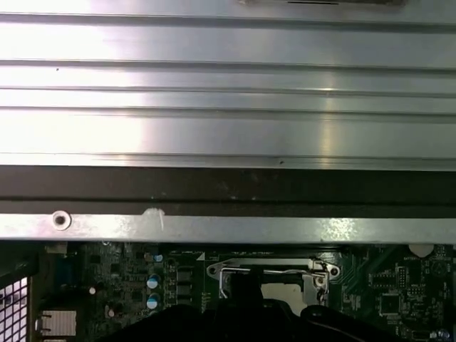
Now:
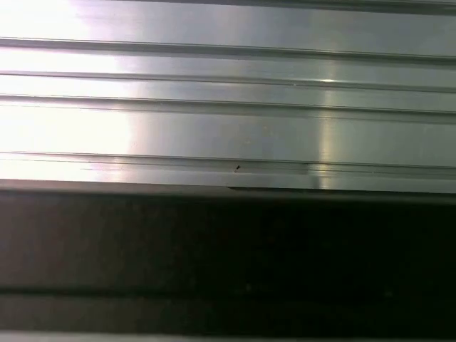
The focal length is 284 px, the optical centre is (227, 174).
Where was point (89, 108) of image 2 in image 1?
[159, 116]
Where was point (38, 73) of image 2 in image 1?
[118, 88]
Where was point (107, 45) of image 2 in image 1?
[174, 64]
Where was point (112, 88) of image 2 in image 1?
[179, 100]
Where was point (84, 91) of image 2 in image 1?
[156, 103]
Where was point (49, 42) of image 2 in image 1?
[127, 63]
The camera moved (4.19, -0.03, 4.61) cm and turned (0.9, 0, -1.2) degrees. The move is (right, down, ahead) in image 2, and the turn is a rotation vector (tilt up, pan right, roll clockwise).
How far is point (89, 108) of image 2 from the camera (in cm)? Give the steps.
In image 1: (159, 116)
Lens distortion: small
Without the rotation = (159, 116) rotated by (-0.9, 0, 1.2) degrees = (160, 119)
Shift in x = 160 - 89 = 71 px
Pixels from centre = 160 - 227 = -67 px
Depth = (focal length * move right - pixels from centre * move ahead) / shift = (284 * 4.19 - (-67) * 4.61) / 71 = (1189.96 - (-308.87)) / 71 = 1498.83 / 71 = 21.1 cm
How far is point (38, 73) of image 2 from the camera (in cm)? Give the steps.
In image 1: (118, 88)
Lens distortion: small
Without the rotation = (118, 88) rotated by (-0.9, 0, 1.2) degrees = (120, 91)
Shift in x = 120 - 38 = 82 px
Pixels from centre = 120 - 227 = -107 px
Depth = (focal length * move right - pixels from centre * move ahead) / shift = (284 * 4.19 - (-107) * 4.61) / 82 = (1189.96 - (-493.27)) / 82 = 1683.23 / 82 = 20.5 cm
